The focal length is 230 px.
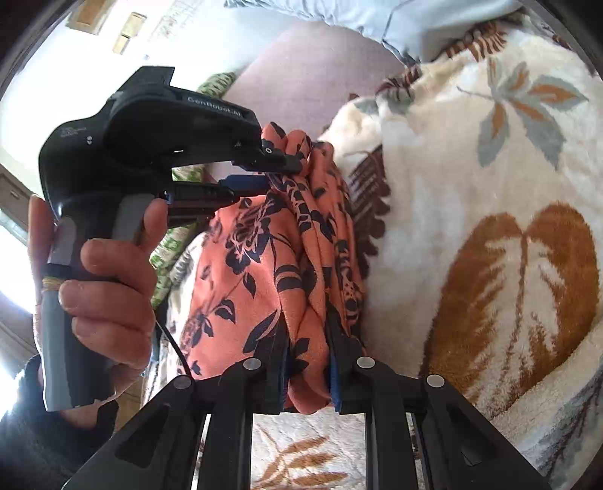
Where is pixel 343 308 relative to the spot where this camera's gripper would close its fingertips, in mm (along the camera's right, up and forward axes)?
(22, 6, 7)

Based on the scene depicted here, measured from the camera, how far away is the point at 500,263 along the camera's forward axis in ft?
0.32

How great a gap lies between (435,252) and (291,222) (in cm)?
9.5

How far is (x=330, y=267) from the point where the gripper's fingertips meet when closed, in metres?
0.03

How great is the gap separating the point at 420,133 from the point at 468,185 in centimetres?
8.2

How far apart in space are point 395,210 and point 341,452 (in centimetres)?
18.1

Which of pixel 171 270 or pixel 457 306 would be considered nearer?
pixel 457 306

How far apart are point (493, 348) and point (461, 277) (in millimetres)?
47

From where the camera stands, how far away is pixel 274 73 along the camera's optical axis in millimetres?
320

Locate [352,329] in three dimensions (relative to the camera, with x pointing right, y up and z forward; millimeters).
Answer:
(30, -46, 143)

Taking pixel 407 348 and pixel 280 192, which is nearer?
pixel 407 348

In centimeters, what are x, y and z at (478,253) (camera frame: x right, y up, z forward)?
(10.3, 0.3, 11.1)

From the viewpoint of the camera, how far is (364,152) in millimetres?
233

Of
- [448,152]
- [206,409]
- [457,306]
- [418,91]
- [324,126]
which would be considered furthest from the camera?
[324,126]

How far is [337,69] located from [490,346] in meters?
0.41

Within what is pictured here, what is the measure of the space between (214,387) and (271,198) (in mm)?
123

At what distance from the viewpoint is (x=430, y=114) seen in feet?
0.57

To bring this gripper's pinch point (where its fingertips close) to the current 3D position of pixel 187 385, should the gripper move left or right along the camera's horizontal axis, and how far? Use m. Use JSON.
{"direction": "left", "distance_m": 0.042}

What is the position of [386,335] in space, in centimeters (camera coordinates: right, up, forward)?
(5.3, -5.0, 13.8)

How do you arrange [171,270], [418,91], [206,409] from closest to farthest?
[206,409] → [418,91] → [171,270]

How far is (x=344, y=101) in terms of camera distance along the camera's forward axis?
1.049 feet

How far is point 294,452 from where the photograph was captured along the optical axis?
13.3cm

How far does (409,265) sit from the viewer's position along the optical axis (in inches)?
5.73

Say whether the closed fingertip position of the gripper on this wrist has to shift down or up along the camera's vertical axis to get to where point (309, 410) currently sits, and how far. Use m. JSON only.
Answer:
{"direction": "down", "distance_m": 0.042}

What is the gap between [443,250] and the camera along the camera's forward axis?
130 millimetres

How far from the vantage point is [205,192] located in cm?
13.7

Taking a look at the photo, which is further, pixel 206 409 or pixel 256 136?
pixel 256 136
